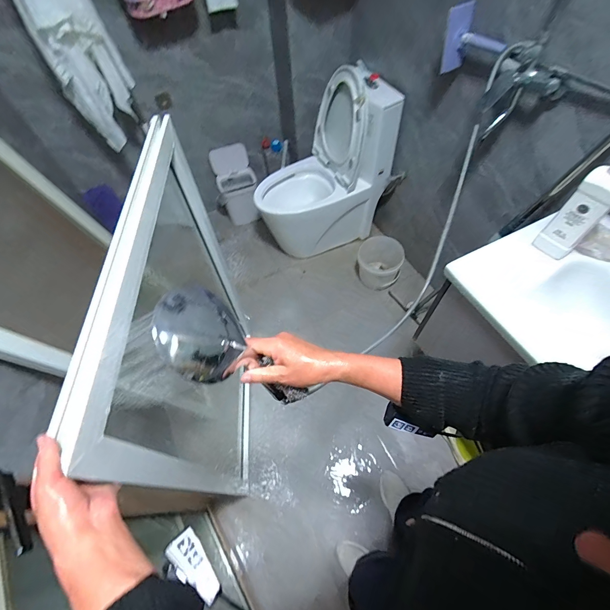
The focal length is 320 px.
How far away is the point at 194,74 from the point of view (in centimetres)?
150.3

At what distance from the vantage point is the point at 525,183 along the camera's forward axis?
1.003m

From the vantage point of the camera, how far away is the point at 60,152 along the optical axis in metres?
1.523

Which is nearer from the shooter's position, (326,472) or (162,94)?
(326,472)

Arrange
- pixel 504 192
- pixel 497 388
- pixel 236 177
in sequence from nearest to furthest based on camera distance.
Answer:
pixel 497 388, pixel 504 192, pixel 236 177

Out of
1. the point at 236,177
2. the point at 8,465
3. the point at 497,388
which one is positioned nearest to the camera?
the point at 497,388

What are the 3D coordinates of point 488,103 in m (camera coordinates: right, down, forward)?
(0.586, -0.644, 1.014)

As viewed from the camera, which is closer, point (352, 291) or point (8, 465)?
point (8, 465)

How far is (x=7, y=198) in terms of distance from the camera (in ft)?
2.951

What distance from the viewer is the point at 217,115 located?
1692mm

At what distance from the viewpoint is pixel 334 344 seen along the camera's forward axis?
1.647 m

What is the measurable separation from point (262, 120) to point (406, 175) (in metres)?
0.872

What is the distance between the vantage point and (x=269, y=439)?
1.335m

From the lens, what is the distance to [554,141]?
89.3 centimetres

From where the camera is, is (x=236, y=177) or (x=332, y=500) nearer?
(x=332, y=500)

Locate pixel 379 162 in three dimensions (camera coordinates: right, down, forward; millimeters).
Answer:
(361, -684, 1526)

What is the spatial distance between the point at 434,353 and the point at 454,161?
0.798m

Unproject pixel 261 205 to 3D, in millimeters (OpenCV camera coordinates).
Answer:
(-221, -509, 1620)

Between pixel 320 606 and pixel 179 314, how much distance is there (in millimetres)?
1139

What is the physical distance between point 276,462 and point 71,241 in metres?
1.126

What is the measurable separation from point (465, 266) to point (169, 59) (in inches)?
61.32

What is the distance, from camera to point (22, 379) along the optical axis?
27.93 inches

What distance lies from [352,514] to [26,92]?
215.3 cm
